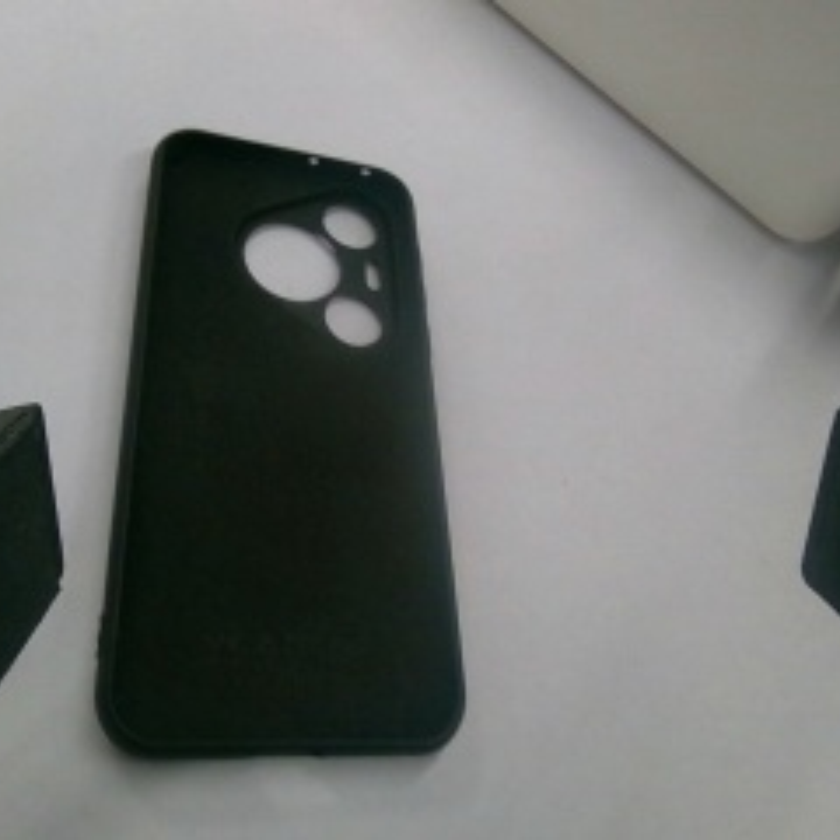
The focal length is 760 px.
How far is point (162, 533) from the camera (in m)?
0.170
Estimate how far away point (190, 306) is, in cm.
20.1
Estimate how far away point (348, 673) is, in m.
0.166
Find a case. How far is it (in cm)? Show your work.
Location: (285, 488)
Opposite edges: (124, 444), (439, 444)
Size in the image = 439 - 124 = 315 px
Real size ≈ 8.1 cm
Depth = focal length × real size / size in the image = 760 × 8.1 / 315 = 19.5 cm
